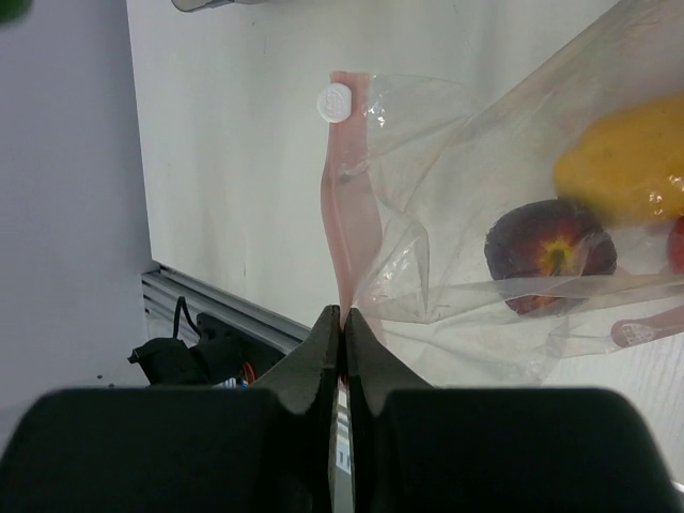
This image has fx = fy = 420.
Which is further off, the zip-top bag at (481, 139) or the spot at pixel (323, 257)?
spot at pixel (323, 257)
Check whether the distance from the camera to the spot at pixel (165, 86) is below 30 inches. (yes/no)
yes
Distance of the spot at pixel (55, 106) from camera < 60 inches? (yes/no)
yes
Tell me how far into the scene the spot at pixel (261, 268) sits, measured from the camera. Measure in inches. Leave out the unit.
21.5
